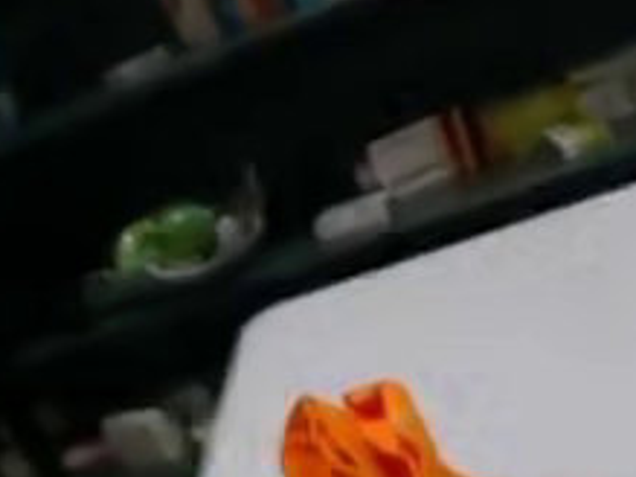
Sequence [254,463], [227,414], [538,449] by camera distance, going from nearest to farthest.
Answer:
[538,449], [254,463], [227,414]

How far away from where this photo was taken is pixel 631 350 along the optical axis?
1.522 ft

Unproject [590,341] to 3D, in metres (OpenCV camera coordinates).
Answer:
(0.140, 0.053, 0.483)

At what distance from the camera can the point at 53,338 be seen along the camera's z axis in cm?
181.6

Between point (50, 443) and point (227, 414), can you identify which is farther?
point (50, 443)

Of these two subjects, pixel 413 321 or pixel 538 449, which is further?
pixel 413 321

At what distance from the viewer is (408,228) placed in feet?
5.405

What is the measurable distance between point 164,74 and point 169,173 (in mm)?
334

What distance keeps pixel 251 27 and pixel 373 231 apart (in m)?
0.391

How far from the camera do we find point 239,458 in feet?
1.714

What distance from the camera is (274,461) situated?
50.7cm

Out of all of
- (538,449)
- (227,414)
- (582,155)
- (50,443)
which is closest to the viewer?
(538,449)

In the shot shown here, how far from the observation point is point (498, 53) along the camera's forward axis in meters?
1.800

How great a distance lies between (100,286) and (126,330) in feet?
0.345

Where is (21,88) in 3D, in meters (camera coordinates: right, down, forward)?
(-0.568, -0.281, 1.890)

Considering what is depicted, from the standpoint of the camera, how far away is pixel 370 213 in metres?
1.702

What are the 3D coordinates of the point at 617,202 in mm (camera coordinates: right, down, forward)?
(190, -22, 608)

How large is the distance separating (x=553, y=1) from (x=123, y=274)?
90.9 centimetres

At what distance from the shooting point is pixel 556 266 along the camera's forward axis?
569mm

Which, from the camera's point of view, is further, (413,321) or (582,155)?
(582,155)

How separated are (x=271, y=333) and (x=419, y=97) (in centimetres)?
125.9

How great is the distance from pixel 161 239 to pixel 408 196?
450mm

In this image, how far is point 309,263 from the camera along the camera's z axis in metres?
1.682
